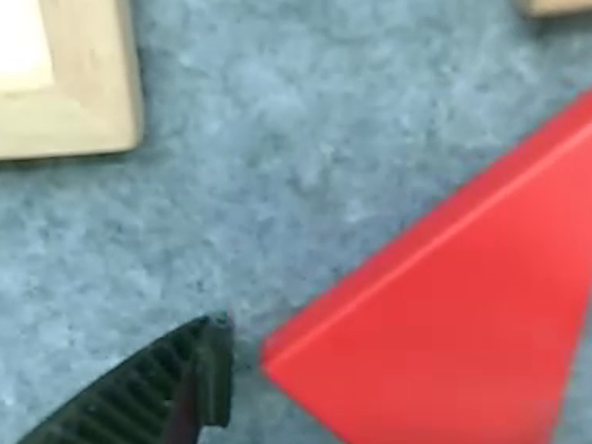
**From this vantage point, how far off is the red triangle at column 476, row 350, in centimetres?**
11.2

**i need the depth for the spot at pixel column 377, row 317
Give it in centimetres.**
10.9

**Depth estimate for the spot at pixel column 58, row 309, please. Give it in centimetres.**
11.8

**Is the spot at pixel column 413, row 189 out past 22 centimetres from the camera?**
No

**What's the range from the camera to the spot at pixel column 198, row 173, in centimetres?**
10.7

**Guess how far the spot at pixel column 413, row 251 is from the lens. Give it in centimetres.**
10.5

